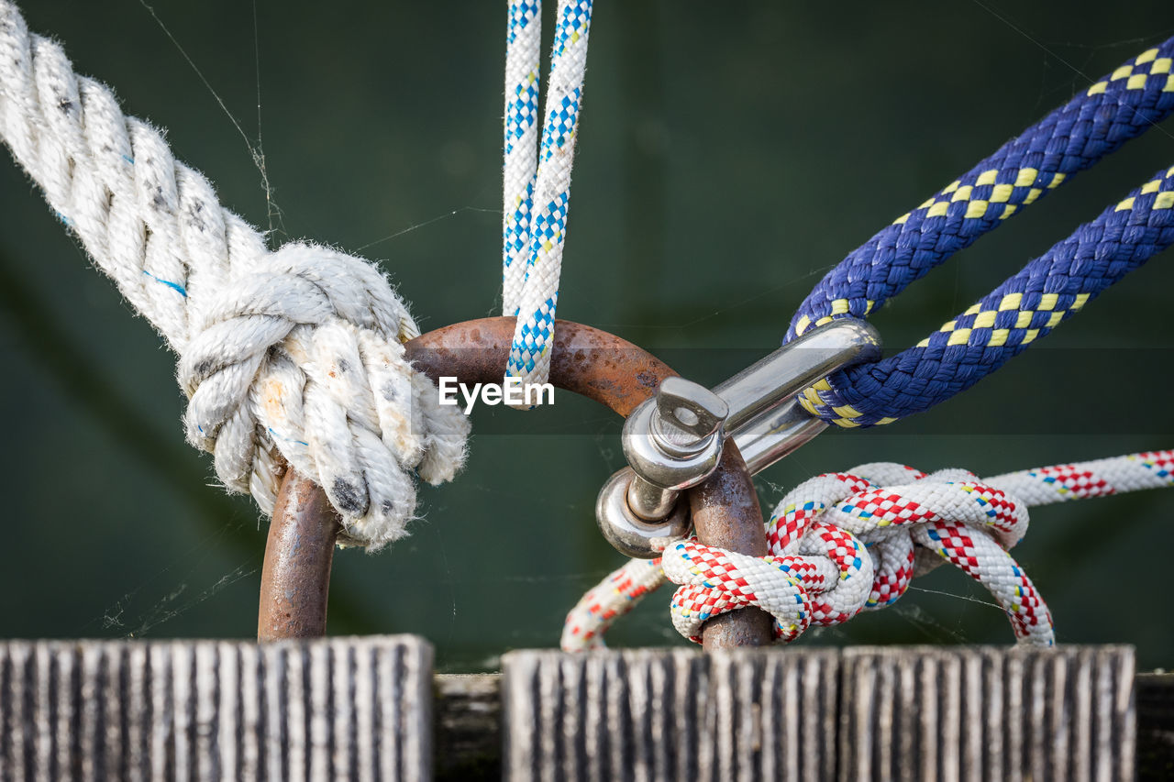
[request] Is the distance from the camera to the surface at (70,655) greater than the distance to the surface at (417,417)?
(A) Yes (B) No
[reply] (B) No
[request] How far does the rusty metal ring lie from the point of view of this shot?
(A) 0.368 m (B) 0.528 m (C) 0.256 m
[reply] (C) 0.256 m
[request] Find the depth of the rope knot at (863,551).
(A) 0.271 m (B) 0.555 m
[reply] (A) 0.271 m
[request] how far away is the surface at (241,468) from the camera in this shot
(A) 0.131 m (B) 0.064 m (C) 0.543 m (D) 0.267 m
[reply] (D) 0.267 m
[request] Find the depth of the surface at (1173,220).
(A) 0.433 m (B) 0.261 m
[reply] (B) 0.261 m
